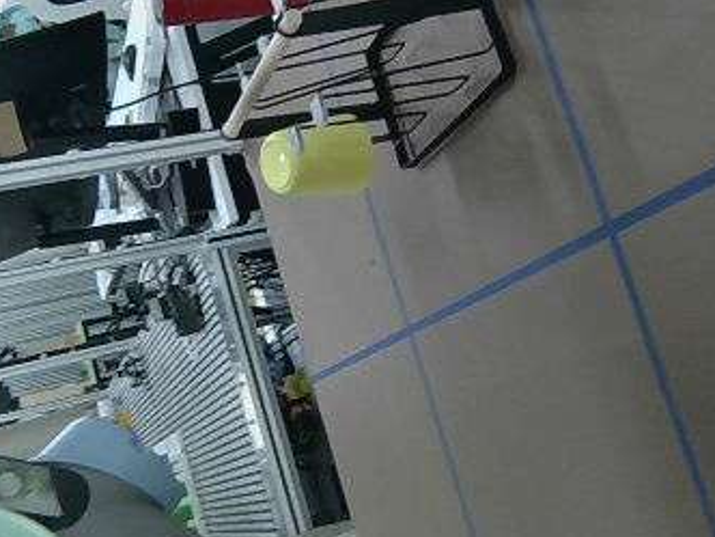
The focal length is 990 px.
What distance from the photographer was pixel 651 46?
65.0 centimetres

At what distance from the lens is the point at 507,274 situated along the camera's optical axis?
2.884 feet

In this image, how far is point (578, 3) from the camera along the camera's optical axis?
2.317ft

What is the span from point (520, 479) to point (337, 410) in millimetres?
486

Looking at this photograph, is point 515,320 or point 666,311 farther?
point 515,320

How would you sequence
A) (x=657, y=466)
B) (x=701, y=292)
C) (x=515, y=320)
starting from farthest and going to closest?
(x=515, y=320) > (x=657, y=466) > (x=701, y=292)

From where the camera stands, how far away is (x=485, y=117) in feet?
2.81

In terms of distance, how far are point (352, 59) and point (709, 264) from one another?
1.797 ft

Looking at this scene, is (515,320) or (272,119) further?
(272,119)

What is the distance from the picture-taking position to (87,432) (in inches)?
22.13

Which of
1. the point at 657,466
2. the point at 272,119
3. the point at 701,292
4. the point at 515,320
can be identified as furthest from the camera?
the point at 272,119

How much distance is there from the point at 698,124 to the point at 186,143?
972mm

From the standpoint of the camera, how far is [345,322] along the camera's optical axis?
4.226ft

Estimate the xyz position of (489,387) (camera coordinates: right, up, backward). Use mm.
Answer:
(126, -114, -956)

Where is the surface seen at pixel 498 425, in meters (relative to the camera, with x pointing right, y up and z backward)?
(0.135, -0.151, -0.960)

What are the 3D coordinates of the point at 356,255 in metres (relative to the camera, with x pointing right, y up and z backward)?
(-0.002, 0.015, -1.197)

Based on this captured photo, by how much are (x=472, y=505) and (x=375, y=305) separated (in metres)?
0.26

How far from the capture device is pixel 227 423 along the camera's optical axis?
227.5 centimetres

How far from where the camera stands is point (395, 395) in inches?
46.65

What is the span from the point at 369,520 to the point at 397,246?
47.1 cm

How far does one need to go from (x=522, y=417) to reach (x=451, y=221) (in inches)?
7.70

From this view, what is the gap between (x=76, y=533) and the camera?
506mm

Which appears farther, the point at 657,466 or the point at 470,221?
the point at 470,221
